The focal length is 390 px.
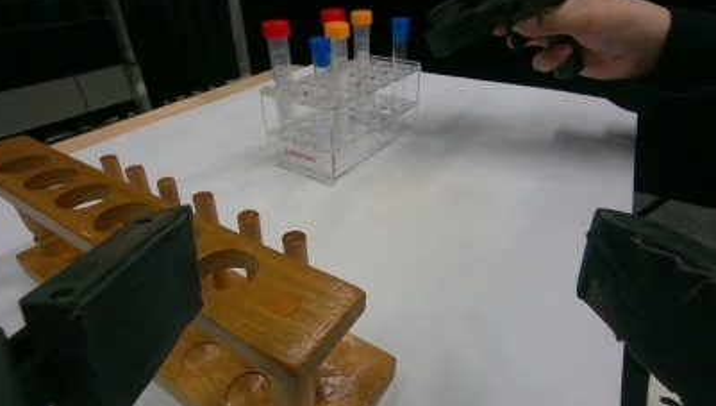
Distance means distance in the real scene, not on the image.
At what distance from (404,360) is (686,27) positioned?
35.8 cm

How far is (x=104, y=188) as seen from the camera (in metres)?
0.18

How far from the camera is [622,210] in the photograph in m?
0.32

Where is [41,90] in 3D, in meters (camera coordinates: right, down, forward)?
(-1.202, -0.429, 1.448)

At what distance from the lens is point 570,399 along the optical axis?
17.9 centimetres

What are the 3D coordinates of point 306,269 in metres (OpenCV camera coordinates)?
(-0.017, 0.022, 0.130)

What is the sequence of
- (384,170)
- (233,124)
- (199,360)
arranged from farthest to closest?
(233,124) → (384,170) → (199,360)

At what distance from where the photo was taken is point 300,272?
0.13 meters

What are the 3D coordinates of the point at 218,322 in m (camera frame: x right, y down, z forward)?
(-0.040, 0.035, 0.111)

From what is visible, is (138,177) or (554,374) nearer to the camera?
(554,374)

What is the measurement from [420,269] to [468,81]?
43.9 centimetres

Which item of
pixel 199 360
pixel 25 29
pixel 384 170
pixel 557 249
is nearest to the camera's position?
pixel 199 360

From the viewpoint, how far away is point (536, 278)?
247 mm

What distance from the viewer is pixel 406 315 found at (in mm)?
222

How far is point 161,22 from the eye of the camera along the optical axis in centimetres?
213.2

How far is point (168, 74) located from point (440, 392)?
2.53 meters

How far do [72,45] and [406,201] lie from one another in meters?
1.77

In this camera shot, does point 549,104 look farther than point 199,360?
Yes

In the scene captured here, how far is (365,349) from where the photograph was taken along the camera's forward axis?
0.18 meters

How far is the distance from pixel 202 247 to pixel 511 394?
0.15m

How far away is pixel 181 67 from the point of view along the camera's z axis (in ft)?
7.61

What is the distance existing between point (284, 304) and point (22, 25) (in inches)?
72.14

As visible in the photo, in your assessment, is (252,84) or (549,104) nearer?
(549,104)
